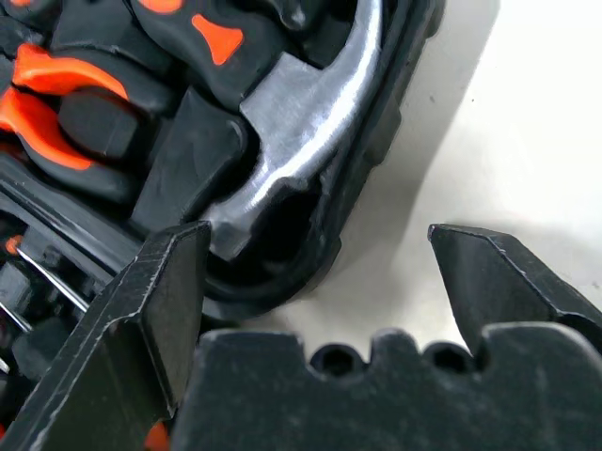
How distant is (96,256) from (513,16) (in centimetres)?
14.9

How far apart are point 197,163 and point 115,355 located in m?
0.07

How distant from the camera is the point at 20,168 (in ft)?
0.47

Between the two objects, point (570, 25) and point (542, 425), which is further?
point (570, 25)

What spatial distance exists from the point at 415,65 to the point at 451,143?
2.4 centimetres

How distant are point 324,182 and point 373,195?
0.02 metres

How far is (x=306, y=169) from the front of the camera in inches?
4.02

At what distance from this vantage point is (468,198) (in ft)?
0.34

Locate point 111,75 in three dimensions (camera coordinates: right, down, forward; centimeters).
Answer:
(-6.6, -5.3, 13.3)

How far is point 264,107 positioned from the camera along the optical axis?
10.9cm

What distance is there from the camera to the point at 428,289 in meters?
0.11

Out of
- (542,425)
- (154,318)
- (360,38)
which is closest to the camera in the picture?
(542,425)

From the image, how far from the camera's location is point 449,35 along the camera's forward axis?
11.0 centimetres

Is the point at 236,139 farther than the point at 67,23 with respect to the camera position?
No

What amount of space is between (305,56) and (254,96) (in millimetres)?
19

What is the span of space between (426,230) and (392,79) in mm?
42

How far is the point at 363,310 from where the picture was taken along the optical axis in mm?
113

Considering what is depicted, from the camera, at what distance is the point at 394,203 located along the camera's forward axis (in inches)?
4.34

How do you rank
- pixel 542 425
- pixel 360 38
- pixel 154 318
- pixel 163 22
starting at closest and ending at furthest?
1. pixel 542 425
2. pixel 154 318
3. pixel 360 38
4. pixel 163 22

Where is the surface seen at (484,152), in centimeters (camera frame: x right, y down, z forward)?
(5.3, -2.0, 10.5)

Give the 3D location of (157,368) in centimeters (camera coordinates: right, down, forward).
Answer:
(-2.4, 2.5, 6.5)

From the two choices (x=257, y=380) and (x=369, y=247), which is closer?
(x=257, y=380)

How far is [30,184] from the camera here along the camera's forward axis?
139 mm
